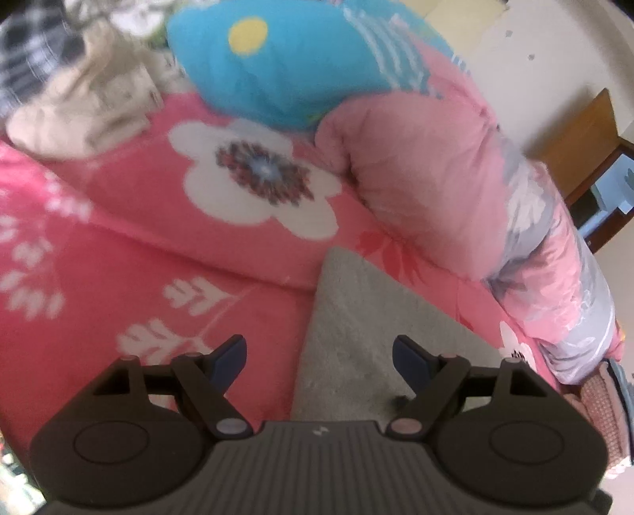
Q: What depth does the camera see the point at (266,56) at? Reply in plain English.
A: It's 0.318 metres away.
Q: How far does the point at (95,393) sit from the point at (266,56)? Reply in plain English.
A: 0.414 metres
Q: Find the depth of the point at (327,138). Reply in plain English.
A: About 0.409 metres from the camera.
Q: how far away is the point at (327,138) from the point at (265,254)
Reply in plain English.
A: Somewhere around 0.240 metres.
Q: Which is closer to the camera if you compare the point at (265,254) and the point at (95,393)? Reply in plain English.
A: The point at (95,393) sits closer.
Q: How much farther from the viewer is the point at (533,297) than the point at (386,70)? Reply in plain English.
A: About 0.174 metres further away.
